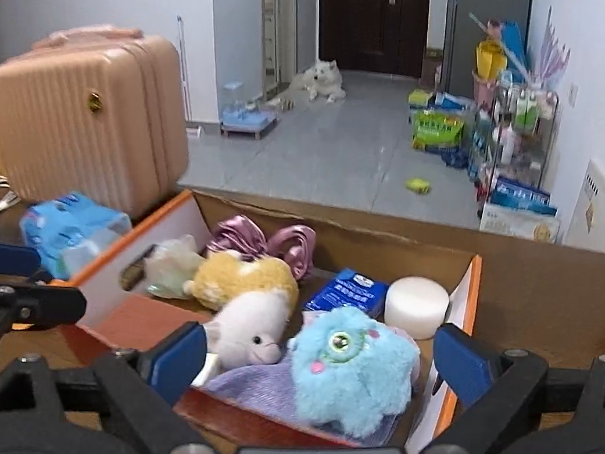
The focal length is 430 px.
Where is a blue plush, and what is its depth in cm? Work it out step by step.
Position in the image: (350, 365)
Opposite edges: (291, 353), (411, 389)
Span in pixels = √((411 − 291)² + (389 − 353)²) = 125 px
Real span ≈ 8.7 cm
Depth = focal length × real span / span in pixels = 430 × 8.7 / 125 = 29.9 cm
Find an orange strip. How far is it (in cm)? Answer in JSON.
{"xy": [447, 410], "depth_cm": 24.8}
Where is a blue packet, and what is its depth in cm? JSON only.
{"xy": [350, 289], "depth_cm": 41.3}
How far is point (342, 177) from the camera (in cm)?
236.8
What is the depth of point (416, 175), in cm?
239.4
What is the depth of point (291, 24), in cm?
373.7
